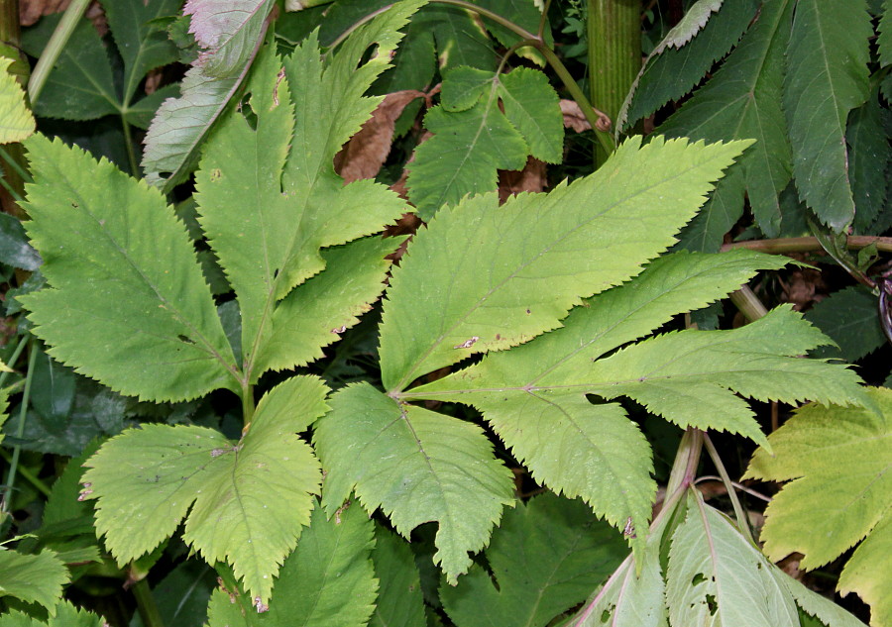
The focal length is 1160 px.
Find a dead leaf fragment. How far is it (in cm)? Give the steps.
Pixel: (374, 139)
Edges: (344, 180), (408, 89)
Span in pixels = sqrt((408 - 344)^2 + (180 - 89)^2) = 111 px
True span ≈ 5.2 cm
Depth = focal length * true span / span in pixels = 1160 * 5.2 / 111 = 54.3 cm
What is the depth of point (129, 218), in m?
0.461
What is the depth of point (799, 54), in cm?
47.8
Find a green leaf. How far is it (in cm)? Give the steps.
Pixel: (573, 358)
Edges: (519, 456), (736, 251)
Span in pixels = sqrt((736 - 519)^2 + (456 - 251)^2) = 299 px
True span ≈ 11.4 cm
Depth = focal length * true span / span in pixels = 1160 * 11.4 / 299 = 44.2 cm
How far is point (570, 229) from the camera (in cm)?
44.1
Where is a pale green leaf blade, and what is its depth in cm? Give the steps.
Pixel: (538, 255)
Edges: (381, 347), (743, 145)
Span in pixels = sqrt((743 - 381)^2 + (347 - 145)^2) = 415 px
True span ≈ 15.9 cm
Depth = focal length * true span / span in pixels = 1160 * 15.9 / 415 = 44.4 cm
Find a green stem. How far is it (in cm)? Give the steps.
Pixel: (729, 489)
Edges: (705, 434), (753, 545)
Span in pixels = sqrt((753 - 705)^2 + (545 - 434)^2) = 121 px
True span ≈ 5.0 cm
Depth = focal length * true span / span in pixels = 1160 * 5.0 / 121 = 47.9 cm
